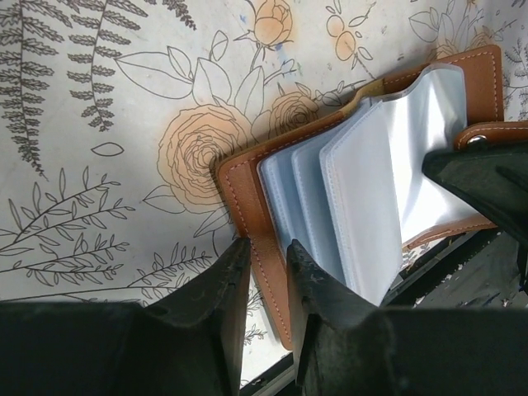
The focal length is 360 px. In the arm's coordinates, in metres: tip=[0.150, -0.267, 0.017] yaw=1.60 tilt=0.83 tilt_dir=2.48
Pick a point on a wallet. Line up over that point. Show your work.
Wallet: pixel (478, 62)
Going straight down, the gripper lands at: (267, 246)
Gap right in the picture ≈ 0.107 m
Gap up in the picture ≈ 0.077 m
Picture right, in the arm's axes = (cos(yaw), sin(yaw)) = (cos(1.60), sin(1.60)) = (-0.029, 1.000)
Picture up, in the arm's axes = (-sin(yaw), cos(yaw)) = (-1.000, -0.029)
Move = gap right × picture right + gap up × picture up = 0.107 × (-0.029, 1.000) + 0.077 × (-1.000, -0.029) = (-0.080, 0.105) m
Target = tip + move = (0.150, -0.267) + (-0.080, 0.105) = (0.070, -0.162) m
Distance to move = √((-0.080)² + 0.105²) = 0.132 m
Lined up already (within 0.02 m)? 0.132 ≥ 0.02, so no
